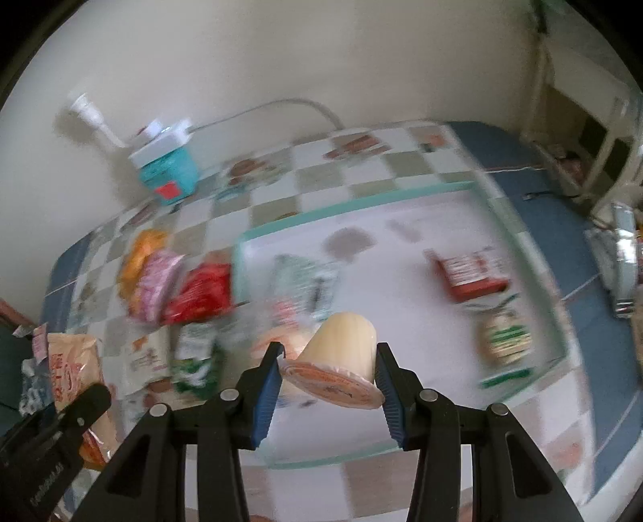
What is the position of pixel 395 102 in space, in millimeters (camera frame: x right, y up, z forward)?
(125, 326, 346)

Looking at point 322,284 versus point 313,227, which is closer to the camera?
point 322,284

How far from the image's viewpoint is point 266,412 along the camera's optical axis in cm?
7.9

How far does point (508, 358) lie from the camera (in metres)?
0.16

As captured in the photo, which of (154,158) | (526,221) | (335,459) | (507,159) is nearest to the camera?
(335,459)

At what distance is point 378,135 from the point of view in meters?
0.35

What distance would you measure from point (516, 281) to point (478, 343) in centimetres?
9.0

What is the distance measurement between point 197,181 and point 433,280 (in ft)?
1.37

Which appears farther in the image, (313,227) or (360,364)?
(313,227)

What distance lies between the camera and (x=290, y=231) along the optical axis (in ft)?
0.88

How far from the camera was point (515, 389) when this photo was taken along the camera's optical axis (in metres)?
0.16

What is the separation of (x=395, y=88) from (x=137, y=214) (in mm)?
542

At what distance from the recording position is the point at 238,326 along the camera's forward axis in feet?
0.59

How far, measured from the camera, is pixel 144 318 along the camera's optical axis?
0.23 metres

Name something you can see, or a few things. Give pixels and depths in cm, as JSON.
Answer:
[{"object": "pale jelly cup", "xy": [342, 341], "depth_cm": 10.5}, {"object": "white tray", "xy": [402, 257], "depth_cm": 24.6}]

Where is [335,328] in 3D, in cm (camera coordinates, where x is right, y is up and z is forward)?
(0.4, -2.1, 11.2)

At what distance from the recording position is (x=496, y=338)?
0.569 feet

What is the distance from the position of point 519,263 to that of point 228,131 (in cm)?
47.0
